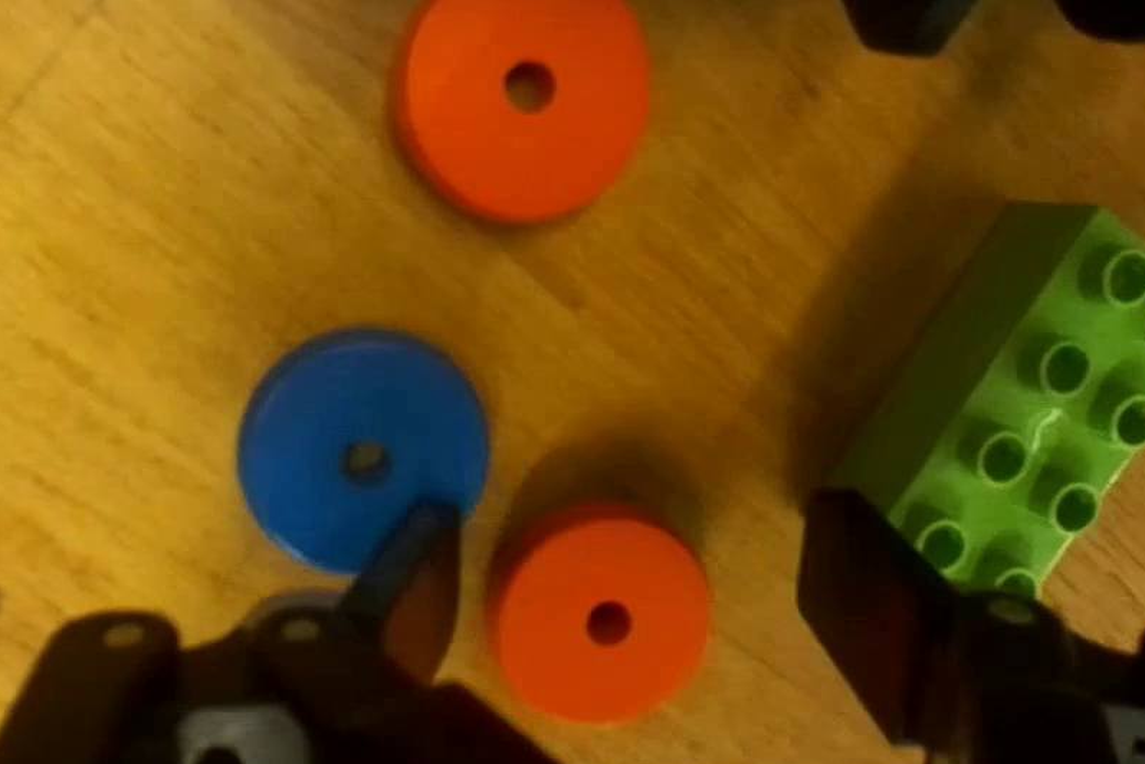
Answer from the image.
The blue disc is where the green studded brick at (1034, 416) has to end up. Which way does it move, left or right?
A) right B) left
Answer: B
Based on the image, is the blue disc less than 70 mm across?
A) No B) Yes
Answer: B
